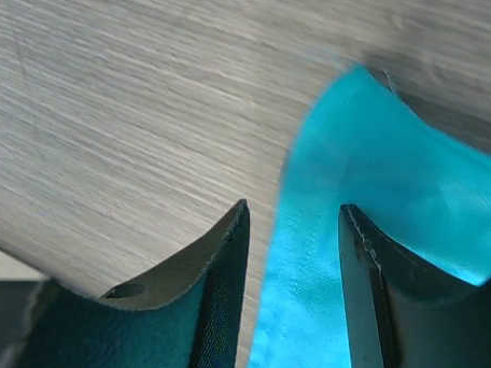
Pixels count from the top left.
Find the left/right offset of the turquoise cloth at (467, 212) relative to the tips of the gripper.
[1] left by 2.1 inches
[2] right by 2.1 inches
[2] right by 2.1 inches
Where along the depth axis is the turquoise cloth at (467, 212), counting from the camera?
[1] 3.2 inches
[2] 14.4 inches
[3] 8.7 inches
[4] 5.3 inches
[4] 5.3 inches
